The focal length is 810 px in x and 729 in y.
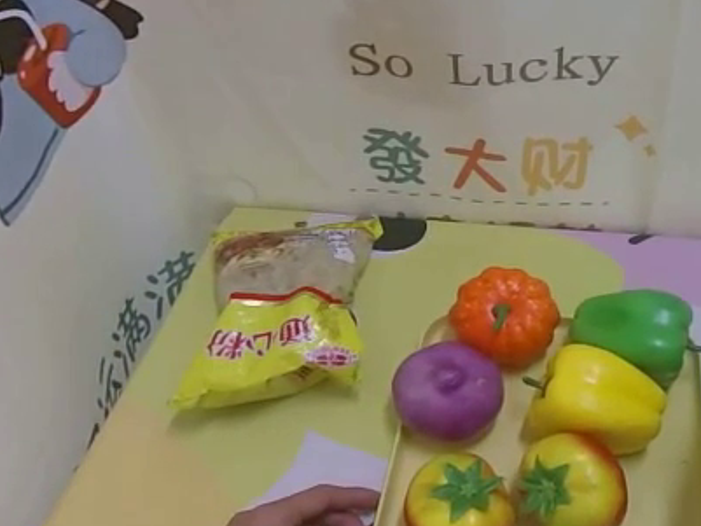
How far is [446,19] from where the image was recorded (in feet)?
1.93

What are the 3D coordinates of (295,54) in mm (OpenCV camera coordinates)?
(-43, -186, 657)

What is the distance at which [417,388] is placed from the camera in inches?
22.44

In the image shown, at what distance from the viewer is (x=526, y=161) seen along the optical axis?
2.200 feet

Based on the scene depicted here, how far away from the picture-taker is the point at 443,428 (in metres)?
0.56

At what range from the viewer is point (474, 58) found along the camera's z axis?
0.60 m

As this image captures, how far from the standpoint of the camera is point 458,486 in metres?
0.51

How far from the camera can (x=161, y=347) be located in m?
0.70

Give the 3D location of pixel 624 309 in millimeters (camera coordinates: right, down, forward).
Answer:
(197, 39, 564)

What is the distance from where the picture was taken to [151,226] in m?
0.83

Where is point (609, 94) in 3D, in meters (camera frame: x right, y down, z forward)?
(0.206, -0.150, 0.615)

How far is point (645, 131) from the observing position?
0.63 meters
